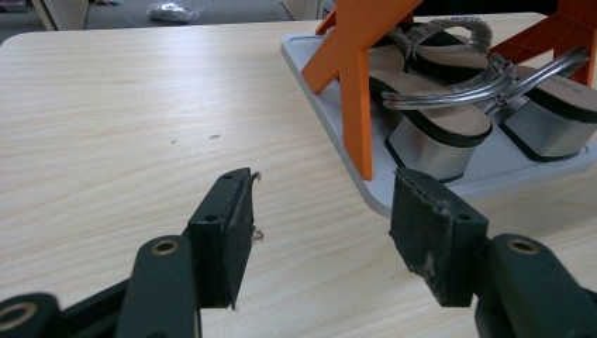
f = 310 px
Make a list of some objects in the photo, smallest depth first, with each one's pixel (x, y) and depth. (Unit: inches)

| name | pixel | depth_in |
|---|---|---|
| orange plastic rack | [358, 26] | 7.8 |
| silver high-heeled sandal | [438, 135] | 8.0 |
| gray plastic tray | [497, 166] | 10.0 |
| orange plastic rack | [575, 21] | 10.9 |

